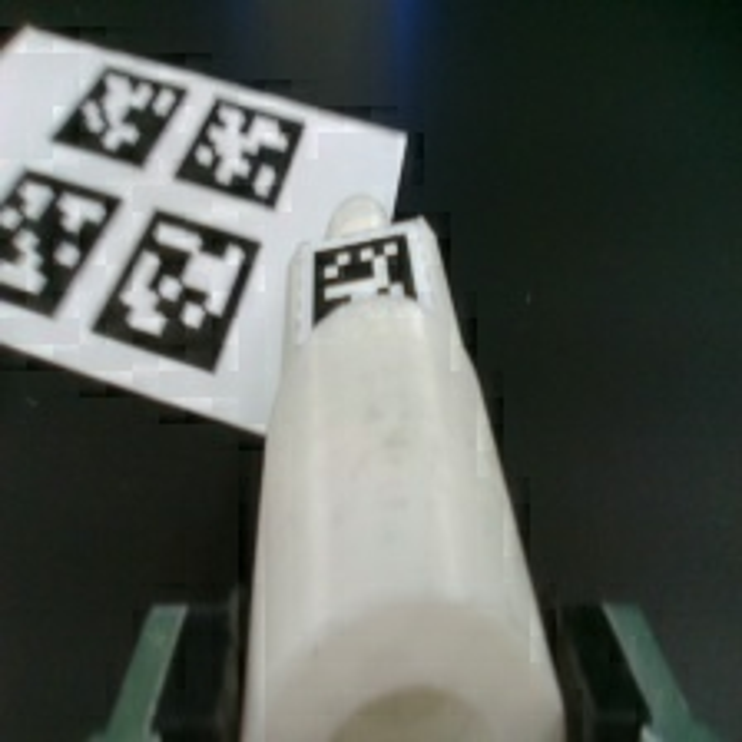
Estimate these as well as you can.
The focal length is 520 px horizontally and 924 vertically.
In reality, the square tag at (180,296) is 0.039 m wide.
